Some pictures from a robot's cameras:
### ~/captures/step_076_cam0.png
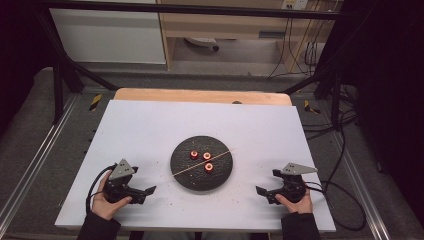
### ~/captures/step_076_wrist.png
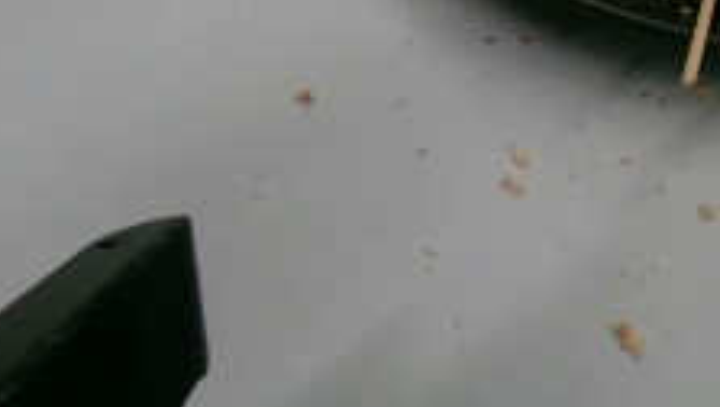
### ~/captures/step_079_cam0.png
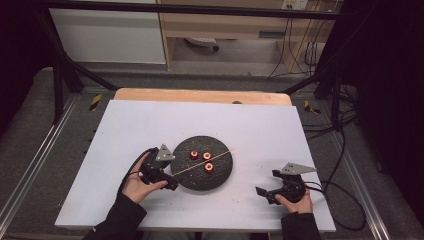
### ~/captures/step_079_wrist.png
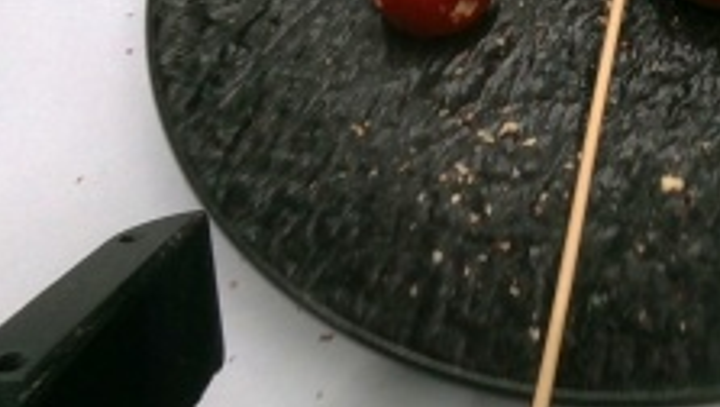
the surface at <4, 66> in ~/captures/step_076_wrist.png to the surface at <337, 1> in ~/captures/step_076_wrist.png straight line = 8.3 cm
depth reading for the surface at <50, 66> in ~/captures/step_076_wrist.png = 18.2 cm
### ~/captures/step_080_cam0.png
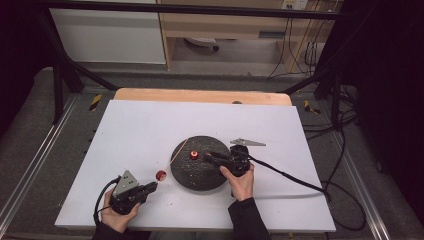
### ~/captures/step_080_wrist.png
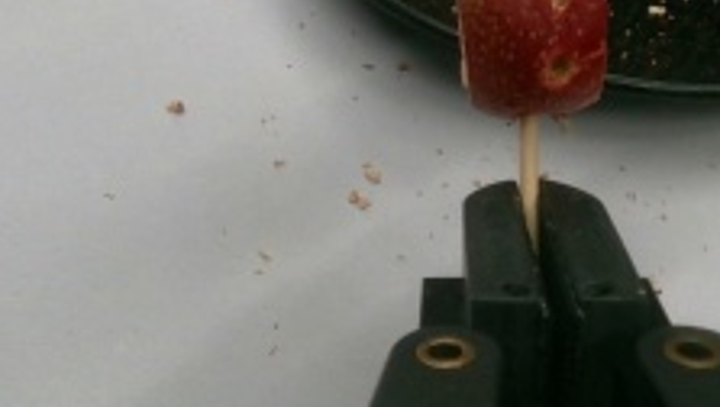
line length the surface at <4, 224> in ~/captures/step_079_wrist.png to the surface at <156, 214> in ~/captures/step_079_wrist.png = 3.8 cm
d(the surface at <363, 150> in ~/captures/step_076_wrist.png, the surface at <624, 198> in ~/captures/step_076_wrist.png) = 6.0 cm
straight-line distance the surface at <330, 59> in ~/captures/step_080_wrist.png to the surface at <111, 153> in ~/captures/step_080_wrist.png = 6.0 cm
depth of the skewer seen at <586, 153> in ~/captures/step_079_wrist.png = 14.8 cm
